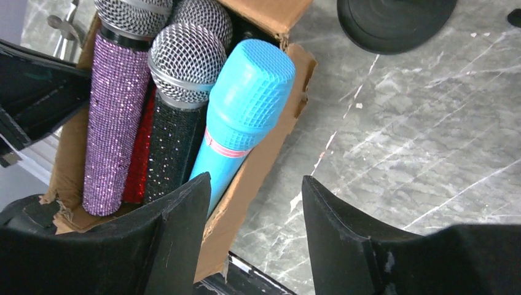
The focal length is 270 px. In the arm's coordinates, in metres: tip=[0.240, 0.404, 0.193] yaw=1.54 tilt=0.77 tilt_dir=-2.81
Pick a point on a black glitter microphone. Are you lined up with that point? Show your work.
Black glitter microphone: pixel (175, 141)
Spot straight below the gripper: (310, 139)
Error right in the picture ≈ -0.080 m
Error up in the picture ≈ 0.014 m
Picture right, in the arm's axes = (cos(yaw), sin(yaw)) = (cos(1.54), sin(1.54)) = (0.031, 1.000)
Picture up, in the arm's axes = (-sin(yaw), cos(yaw)) = (-1.000, 0.031)
Move = error right × picture right + error up × picture up = -0.080 × (0.031, 1.000) + 0.014 × (-1.000, 0.031) = (-0.016, -0.080) m
New position = tip + move = (0.240, 0.404) + (-0.016, -0.080) = (0.224, 0.324) m
Length of the move = √((-0.016)² + (-0.080)²) = 0.082 m
Lined up (within 0.02 m)? 0.082 ≥ 0.02, so no
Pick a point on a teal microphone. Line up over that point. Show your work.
Teal microphone: pixel (239, 117)
Spot straight below the gripper: (310, 139)
Error right in the picture ≈ -0.013 m
Error up in the picture ≈ 0.035 m
Picture right, in the arm's axes = (cos(yaw), sin(yaw)) = (cos(1.54), sin(1.54)) = (0.031, 1.000)
Picture up, in the arm's axes = (-sin(yaw), cos(yaw)) = (-1.000, 0.031)
Move = error right × picture right + error up × picture up = -0.013 × (0.031, 1.000) + 0.035 × (-1.000, 0.031) = (-0.035, -0.012) m
New position = tip + move = (0.240, 0.404) + (-0.035, -0.012) = (0.205, 0.392) m
Length of the move = √((-0.035)² + (-0.012)²) = 0.037 m
Lined up before the move (within 0.02 m)? 0.037 ≥ 0.02, so no
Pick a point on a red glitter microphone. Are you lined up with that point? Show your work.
Red glitter microphone: pixel (138, 166)
Spot straight below the gripper: (310, 139)
Error right in the picture ≈ -0.148 m
Error up in the picture ≈ -0.019 m
Picture right, in the arm's axes = (cos(yaw), sin(yaw)) = (cos(1.54), sin(1.54)) = (0.031, 1.000)
Picture up, in the arm's axes = (-sin(yaw), cos(yaw)) = (-1.000, 0.031)
Move = error right × picture right + error up × picture up = -0.148 × (0.031, 1.000) + (-0.019) × (-1.000, 0.031) = (0.014, -0.149) m
New position = tip + move = (0.240, 0.404) + (0.014, -0.149) = (0.254, 0.255) m
Length of the move = √(0.014² + (-0.149)²) = 0.150 m
Lined up (within 0.02 m)? 0.150 ≥ 0.02, so no
